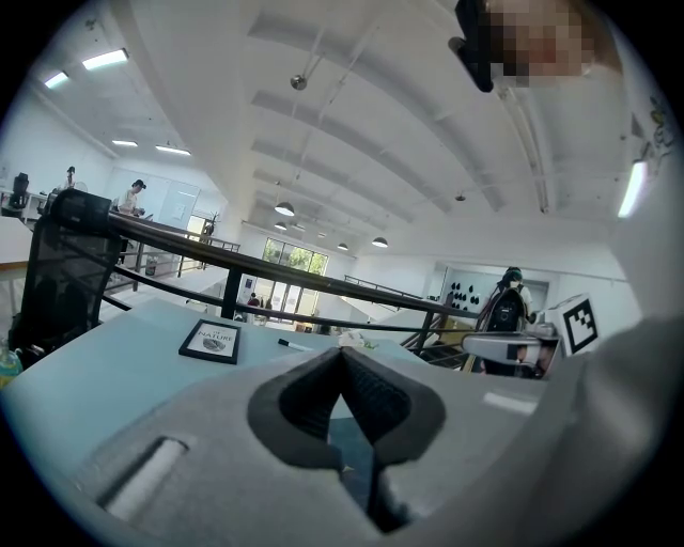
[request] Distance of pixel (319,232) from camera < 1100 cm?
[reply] Yes
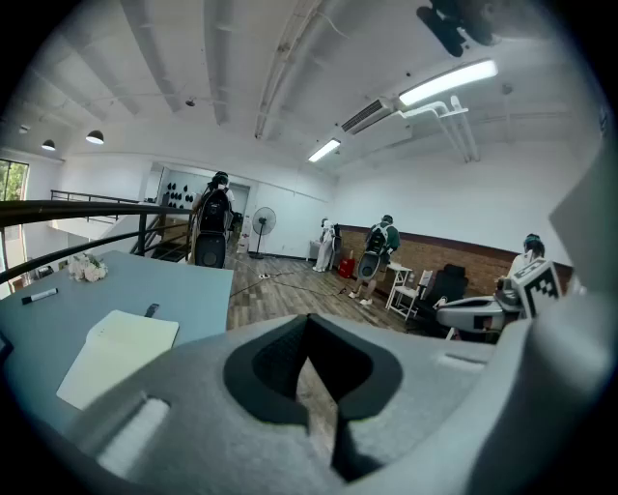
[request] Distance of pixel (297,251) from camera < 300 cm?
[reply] No
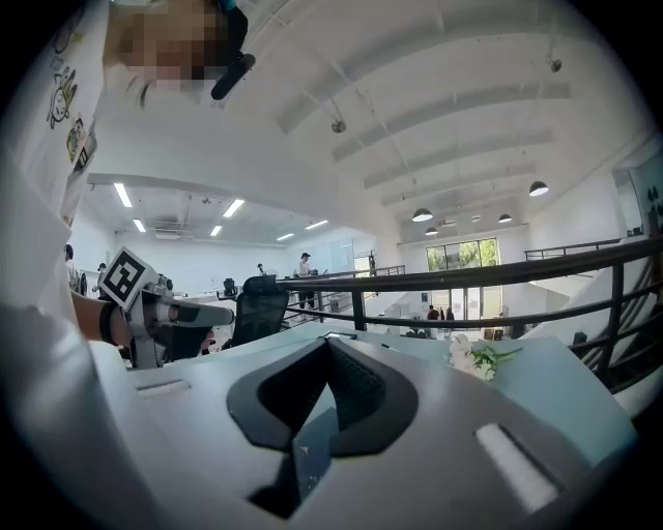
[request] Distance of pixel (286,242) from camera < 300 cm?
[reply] No
